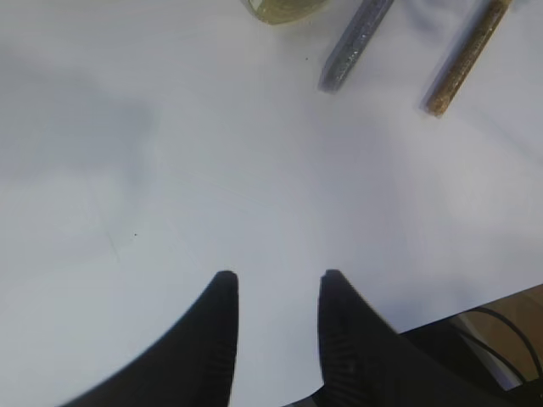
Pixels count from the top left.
**Where's the silver glue tube at x=368, y=17 relative to the claw, left or right? Use a full sentence.**
Aligning the TCP with the silver glue tube at x=368, y=17 requires a shift to the right.

**Where's the gold glue tube at x=455, y=76 relative to the claw, left or right? Use a full sentence.**
Aligning the TCP with the gold glue tube at x=455, y=76 requires a shift to the right.

**Along the approach axis, how far is the silver glue tube at x=368, y=17 ahead of the jaws (cm)? Use a full sentence.**
Along where the gripper points, the separation between its tips and the silver glue tube at x=368, y=17 is 22.9 cm.

**camera image wise should i go up or down to be aiming at the gold glue tube at x=455, y=76
Use a full sentence.**
Going by the hand-eye camera, the hand must shift toward the gold glue tube at x=455, y=76 up.

